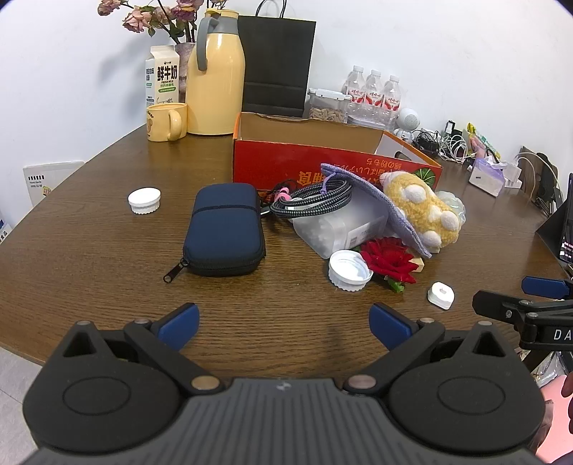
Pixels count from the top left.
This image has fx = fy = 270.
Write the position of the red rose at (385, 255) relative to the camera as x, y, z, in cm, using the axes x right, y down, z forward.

9.0, 1.5, 22.8

